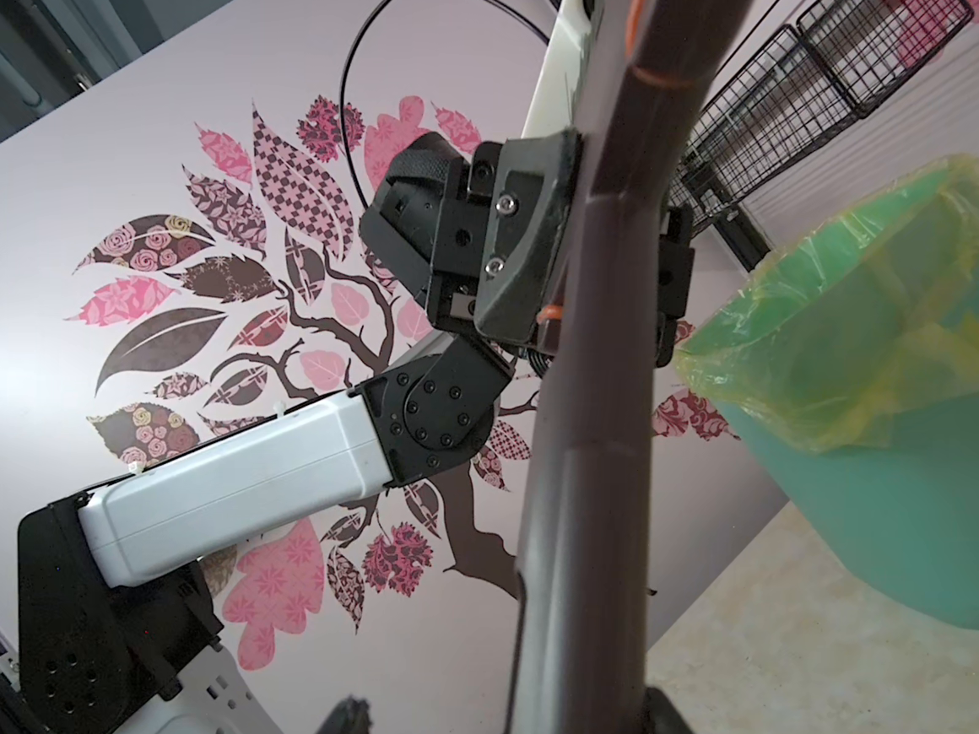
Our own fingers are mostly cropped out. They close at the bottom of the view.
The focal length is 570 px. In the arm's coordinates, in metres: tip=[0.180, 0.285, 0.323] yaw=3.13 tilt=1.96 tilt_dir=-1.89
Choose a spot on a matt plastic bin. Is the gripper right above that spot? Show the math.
Matt plastic bin: pixel (938, 512)
Going straight down, the gripper lands: below the picture
Error right in the picture ≈ 0.231 m
Error up in the picture ≈ 0.285 m
Picture right, in the arm's axes = (cos(yaw), sin(yaw)) = (cos(3.13), sin(3.13)) = (-1.000, 0.012)
Picture up, in the arm's axes = (-sin(yaw), cos(yaw)) = (-0.012, -1.000)
Move = error right × picture right + error up × picture up = 0.231 × (-1.000, 0.012) + 0.285 × (-0.012, -1.000) = (-0.234, -0.282) m
Goal = tip + move = (0.180, 0.285) + (-0.234, -0.282) = (-0.054, 0.003) m
Distance to move = √((-0.234)² + (-0.282)²) = 0.366 m
Lined up (within 0.02 m)? 0.366 ≥ 0.02, so no
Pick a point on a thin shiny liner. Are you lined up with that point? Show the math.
Thin shiny liner: pixel (875, 328)
Going straight down, the gripper lands: below the picture
Error right in the picture ≈ 0.253 m
Error up in the picture ≈ 0.262 m
Picture right, in the arm's axes = (cos(yaw), sin(yaw)) = (cos(3.13), sin(3.13)) = (-1.000, 0.012)
Picture up, in the arm's axes = (-sin(yaw), cos(yaw)) = (-0.012, -1.000)
Move = error right × picture right + error up × picture up = 0.253 × (-1.000, 0.012) + 0.262 × (-0.012, -1.000) = (-0.256, -0.259) m
Goal = tip + move = (0.180, 0.285) + (-0.256, -0.259) = (-0.076, 0.026) m
Distance to move = √((-0.256)² + (-0.259)²) = 0.364 m
Lined up (within 0.02 m)? 0.364 ≥ 0.02, so no
